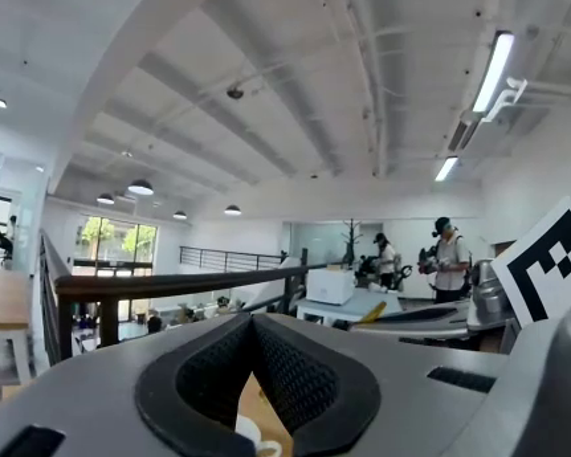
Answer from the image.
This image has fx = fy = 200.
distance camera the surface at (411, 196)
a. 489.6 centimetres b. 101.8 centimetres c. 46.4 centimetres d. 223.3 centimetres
a.
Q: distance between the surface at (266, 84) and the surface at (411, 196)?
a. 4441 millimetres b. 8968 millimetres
a.
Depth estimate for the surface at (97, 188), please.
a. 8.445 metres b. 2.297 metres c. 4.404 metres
c.
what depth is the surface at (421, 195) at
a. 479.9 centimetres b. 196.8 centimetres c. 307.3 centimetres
a.
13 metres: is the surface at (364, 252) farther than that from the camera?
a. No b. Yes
a.
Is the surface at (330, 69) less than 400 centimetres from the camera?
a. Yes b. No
a.
